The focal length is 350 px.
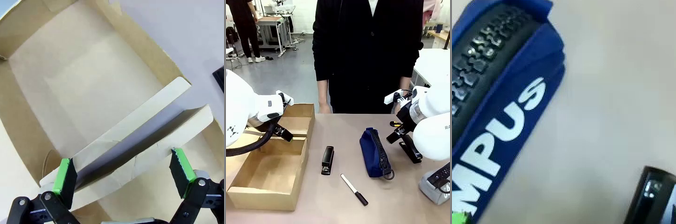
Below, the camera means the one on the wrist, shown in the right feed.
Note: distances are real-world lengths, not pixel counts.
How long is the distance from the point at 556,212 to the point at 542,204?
0.040ft

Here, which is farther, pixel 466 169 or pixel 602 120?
pixel 602 120

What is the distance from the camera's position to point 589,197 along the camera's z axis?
248mm

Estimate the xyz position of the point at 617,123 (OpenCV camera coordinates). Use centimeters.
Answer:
(4.1, 0.8, 25.9)

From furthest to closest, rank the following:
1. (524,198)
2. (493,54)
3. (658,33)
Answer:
(658,33), (524,198), (493,54)

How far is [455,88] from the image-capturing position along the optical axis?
158 mm

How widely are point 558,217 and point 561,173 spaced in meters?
0.03

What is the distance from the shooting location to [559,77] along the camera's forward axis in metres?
0.25

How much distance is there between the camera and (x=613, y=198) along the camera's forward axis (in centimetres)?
25.1

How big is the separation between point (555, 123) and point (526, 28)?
9.0 centimetres

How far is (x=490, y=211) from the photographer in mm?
236

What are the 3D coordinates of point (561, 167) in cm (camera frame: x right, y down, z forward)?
(-0.2, 3.9, 24.8)

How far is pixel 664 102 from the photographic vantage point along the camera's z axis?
26.8 cm

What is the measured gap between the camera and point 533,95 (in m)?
0.23

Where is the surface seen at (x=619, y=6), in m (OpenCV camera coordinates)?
(0.045, -0.087, 0.274)

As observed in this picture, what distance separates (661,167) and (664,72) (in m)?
0.07

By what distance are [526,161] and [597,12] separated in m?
0.13

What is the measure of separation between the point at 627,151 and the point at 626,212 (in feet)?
0.15

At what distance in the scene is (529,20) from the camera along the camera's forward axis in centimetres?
18.4

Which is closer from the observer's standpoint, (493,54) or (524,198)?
(493,54)

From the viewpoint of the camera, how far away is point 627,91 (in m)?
0.26

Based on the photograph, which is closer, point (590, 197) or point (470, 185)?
point (470, 185)

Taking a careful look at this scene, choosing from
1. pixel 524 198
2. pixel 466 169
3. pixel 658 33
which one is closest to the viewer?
pixel 466 169
